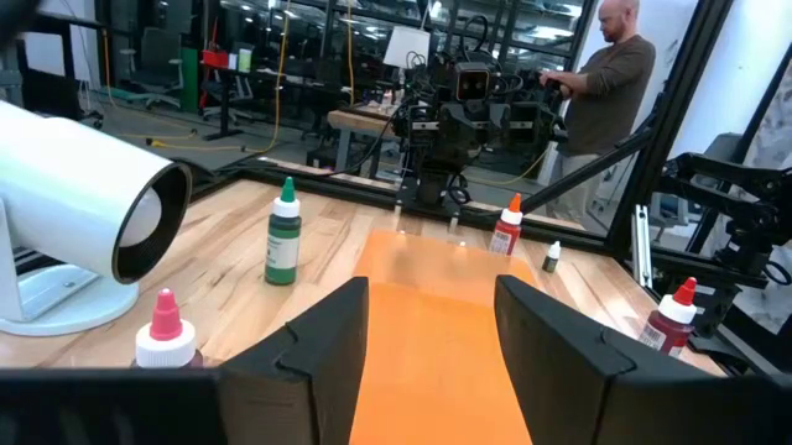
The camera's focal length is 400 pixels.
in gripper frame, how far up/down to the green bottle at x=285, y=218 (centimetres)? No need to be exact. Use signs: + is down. 8
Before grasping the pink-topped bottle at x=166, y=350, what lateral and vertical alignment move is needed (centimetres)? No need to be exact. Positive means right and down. [-13, 7]
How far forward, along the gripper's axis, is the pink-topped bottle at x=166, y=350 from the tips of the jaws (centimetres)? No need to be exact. 7
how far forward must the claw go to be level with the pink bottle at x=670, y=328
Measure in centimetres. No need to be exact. 22
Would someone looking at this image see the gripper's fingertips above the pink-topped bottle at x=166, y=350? yep
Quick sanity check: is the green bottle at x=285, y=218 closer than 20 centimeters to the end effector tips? nope
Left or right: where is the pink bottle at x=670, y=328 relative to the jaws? right
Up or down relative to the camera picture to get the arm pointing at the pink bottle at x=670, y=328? down
